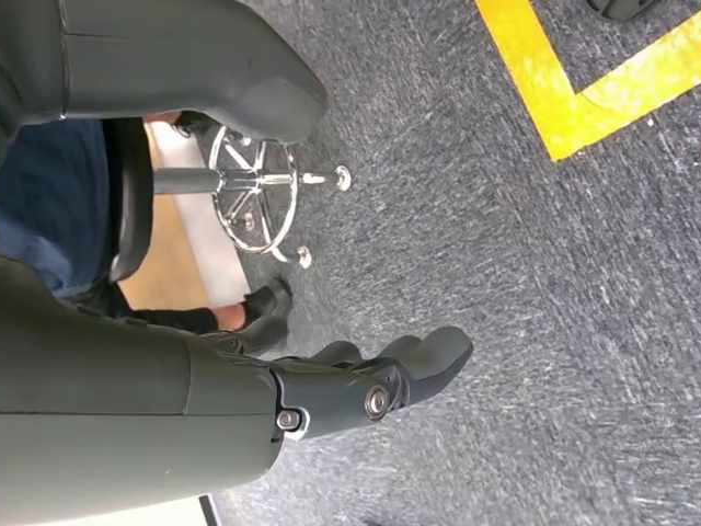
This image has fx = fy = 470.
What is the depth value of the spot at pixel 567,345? I'd say 73.2 cm.
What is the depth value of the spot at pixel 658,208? I'd say 58.5 cm.
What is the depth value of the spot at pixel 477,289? I'd say 84.4 cm.
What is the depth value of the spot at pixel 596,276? I'd say 66.9 cm.
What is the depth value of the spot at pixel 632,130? I'd say 58.4 cm.
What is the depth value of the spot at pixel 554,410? I'd say 78.4 cm.
